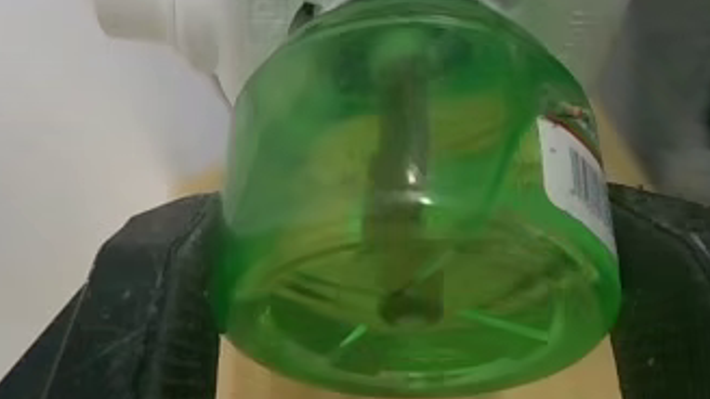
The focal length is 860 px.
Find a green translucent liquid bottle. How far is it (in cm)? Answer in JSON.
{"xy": [418, 241], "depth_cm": 7.8}
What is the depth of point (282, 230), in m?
0.081
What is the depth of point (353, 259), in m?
0.081
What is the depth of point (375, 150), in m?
0.082
